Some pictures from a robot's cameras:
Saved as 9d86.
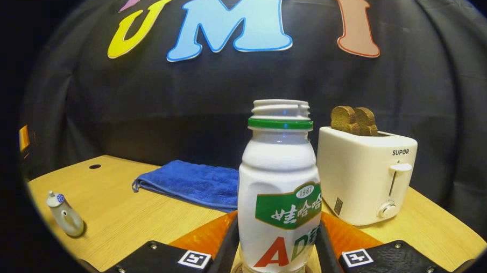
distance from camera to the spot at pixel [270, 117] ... 88 millimeters.
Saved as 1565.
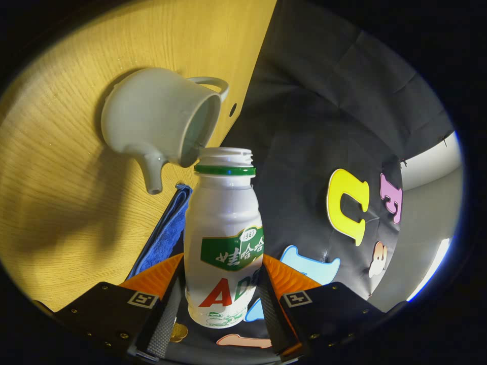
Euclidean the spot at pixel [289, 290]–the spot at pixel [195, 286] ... 64 millimeters.
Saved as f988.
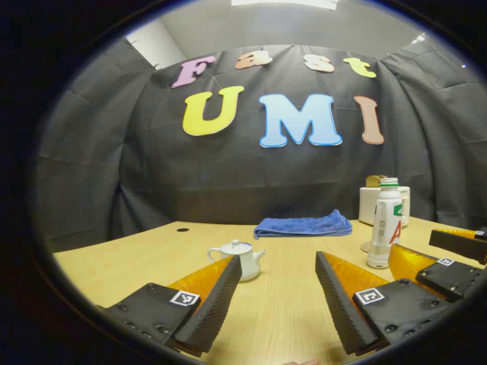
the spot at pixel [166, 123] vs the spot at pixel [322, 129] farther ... The spot at pixel [166, 123].
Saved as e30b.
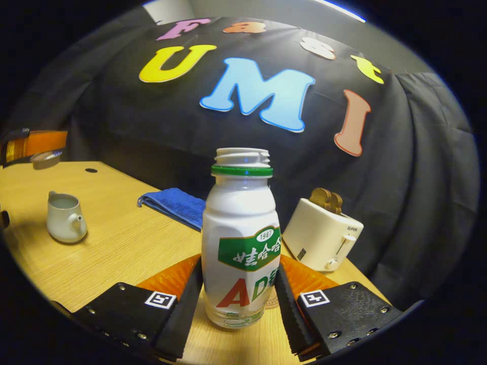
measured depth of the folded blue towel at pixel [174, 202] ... 434 millimeters.
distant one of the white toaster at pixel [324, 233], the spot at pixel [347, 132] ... The spot at pixel [347, 132].
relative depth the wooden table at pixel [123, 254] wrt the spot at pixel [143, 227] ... -107 millimeters.
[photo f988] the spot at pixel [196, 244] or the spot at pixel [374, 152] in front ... The spot at pixel [196, 244].
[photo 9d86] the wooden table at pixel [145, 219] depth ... 246 millimeters.
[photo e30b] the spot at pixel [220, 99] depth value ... 466 millimeters.
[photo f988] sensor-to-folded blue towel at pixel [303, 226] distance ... 531 millimeters.
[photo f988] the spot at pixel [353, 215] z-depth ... 609 millimeters.
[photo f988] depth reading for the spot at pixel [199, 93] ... 799 millimeters.
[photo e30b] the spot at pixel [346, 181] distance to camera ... 496 millimeters.
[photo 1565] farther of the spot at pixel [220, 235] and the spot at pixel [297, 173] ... The spot at pixel [297, 173].
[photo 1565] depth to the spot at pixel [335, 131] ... 580 millimeters.
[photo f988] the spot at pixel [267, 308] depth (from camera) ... 174 millimeters.
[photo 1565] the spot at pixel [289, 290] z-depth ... 76 millimeters.
